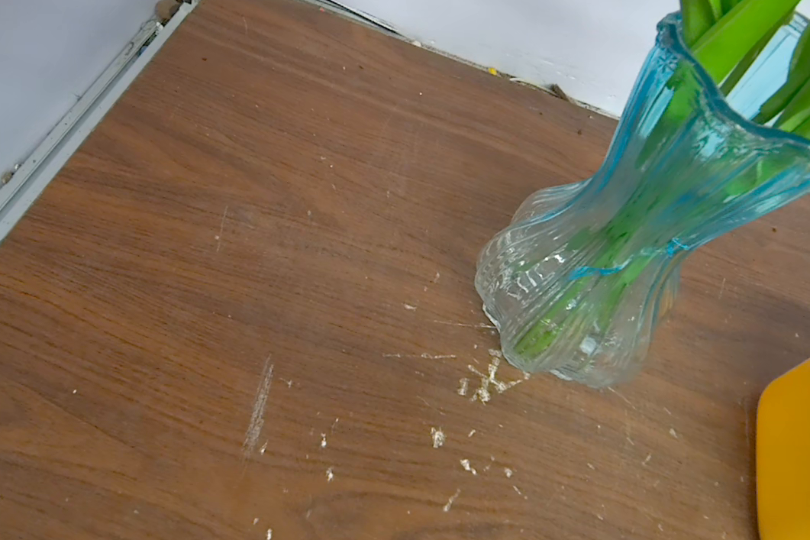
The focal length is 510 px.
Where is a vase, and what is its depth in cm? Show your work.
Location: (580, 268)
Edge pixels: (500, 334), (788, 68)
Apparent size = √((788 − 500)² + (334 − 68)²) = 392 px
True size ≈ 18.4 cm
Distance from the camera = focal length × true size ÷ apparent size = 510 × 18.4 ÷ 392 = 23.9 cm
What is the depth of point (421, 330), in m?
0.331
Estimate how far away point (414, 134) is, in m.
0.411
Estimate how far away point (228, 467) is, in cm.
27.4
